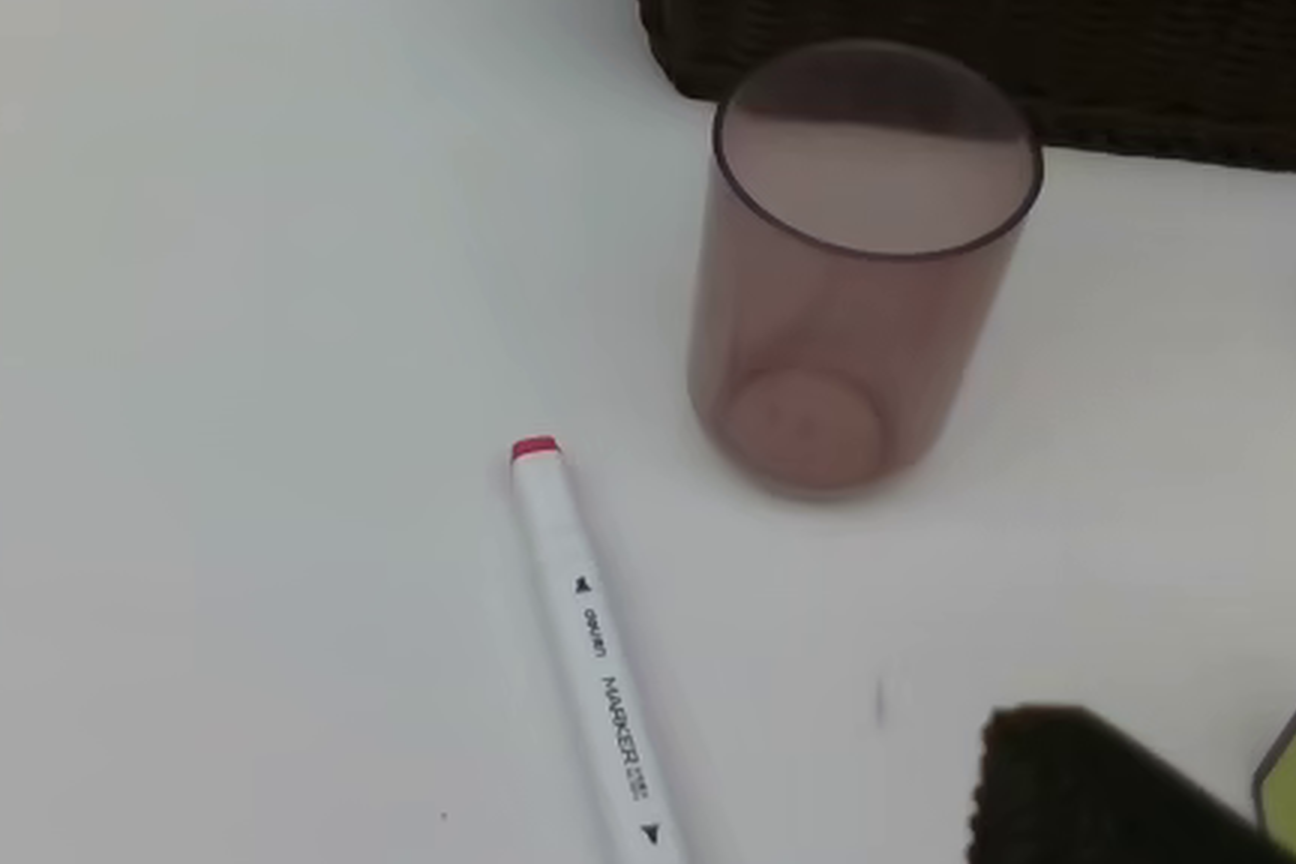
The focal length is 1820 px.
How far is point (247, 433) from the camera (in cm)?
42.3
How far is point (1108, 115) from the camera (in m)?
0.460
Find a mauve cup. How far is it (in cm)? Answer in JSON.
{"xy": [877, 172], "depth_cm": 37.1}
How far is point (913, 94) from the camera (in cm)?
36.6
